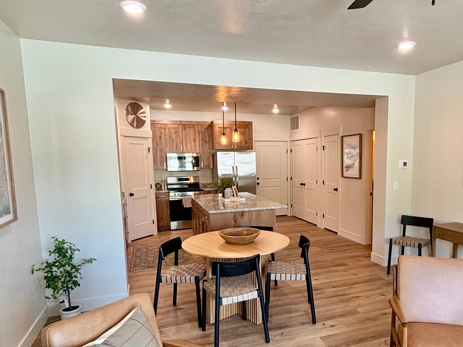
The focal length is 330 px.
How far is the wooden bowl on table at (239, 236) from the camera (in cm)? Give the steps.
Opposite edges: (219, 233), (259, 233)
Actual span ≈ 36.6 cm
Apparent span = 259 − 219 = 40 px
Depth = focal length × actual span / apparent span = 330 × 36.6 / 40 = 301.9 cm
